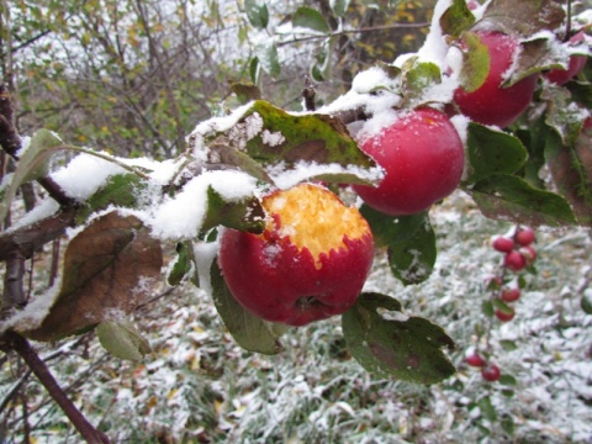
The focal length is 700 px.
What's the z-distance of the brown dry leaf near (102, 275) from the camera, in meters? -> around 0.295 m
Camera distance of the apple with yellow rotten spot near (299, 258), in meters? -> around 0.332 m
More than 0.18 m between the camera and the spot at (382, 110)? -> yes
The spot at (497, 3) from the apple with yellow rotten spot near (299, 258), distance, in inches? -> around 9.4 in
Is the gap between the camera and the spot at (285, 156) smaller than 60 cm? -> yes
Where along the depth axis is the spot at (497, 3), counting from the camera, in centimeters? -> around 45.5 cm
